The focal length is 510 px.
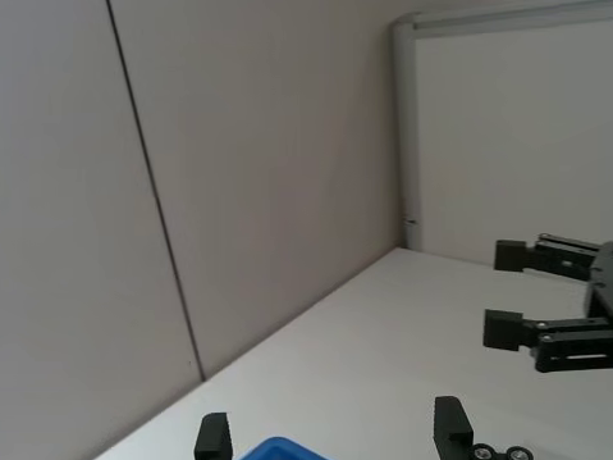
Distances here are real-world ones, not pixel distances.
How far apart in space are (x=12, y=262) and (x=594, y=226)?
0.666 meters

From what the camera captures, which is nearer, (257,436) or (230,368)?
(257,436)

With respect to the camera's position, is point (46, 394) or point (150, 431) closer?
point (46, 394)

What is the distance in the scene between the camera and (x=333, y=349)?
1.969ft

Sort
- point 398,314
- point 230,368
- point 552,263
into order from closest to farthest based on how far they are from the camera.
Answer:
point 552,263, point 230,368, point 398,314

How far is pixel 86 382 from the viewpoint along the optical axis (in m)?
0.466

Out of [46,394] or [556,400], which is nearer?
[46,394]

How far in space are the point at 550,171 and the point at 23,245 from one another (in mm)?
620

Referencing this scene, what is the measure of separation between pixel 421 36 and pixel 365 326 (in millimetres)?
416

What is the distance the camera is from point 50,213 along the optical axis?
1.384 feet

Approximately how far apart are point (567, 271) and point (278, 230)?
39.3 centimetres

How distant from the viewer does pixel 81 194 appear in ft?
1.443

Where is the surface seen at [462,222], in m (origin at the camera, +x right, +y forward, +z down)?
(0.243, 0.782, -0.012)

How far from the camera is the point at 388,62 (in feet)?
2.511

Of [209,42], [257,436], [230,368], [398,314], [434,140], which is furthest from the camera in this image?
[434,140]

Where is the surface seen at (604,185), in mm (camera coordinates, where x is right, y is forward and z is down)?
(379, 632, -57)

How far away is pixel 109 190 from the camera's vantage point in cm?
45.9

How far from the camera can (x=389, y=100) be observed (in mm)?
783

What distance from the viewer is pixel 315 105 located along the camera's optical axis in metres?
0.654

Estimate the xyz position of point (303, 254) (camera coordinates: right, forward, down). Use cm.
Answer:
(-0.3, 68.5, 3.3)

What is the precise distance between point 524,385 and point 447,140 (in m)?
0.383

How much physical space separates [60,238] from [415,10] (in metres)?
0.631

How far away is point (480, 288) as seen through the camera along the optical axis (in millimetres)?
707
